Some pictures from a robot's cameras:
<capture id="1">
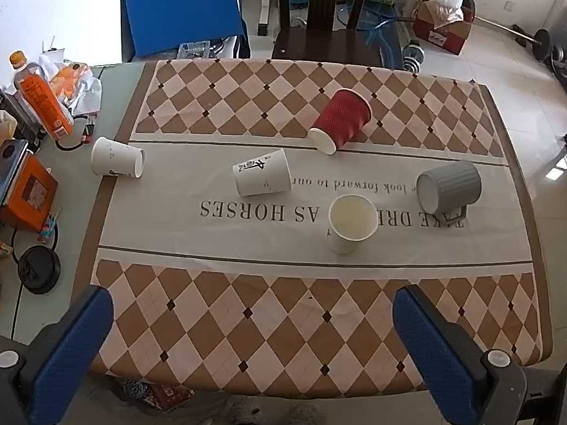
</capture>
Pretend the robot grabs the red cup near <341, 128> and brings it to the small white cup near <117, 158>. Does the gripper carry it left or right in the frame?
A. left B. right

A.

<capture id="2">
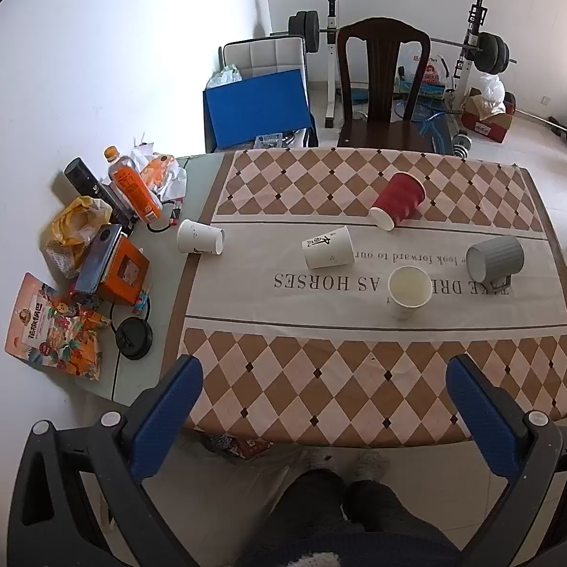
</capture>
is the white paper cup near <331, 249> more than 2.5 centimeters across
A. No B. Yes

B.

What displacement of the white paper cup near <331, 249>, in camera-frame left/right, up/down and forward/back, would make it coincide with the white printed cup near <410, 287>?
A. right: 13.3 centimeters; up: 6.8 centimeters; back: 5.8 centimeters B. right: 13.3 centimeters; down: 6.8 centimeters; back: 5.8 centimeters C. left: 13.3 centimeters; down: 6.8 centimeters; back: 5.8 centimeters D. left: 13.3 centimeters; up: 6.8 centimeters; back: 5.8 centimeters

B.

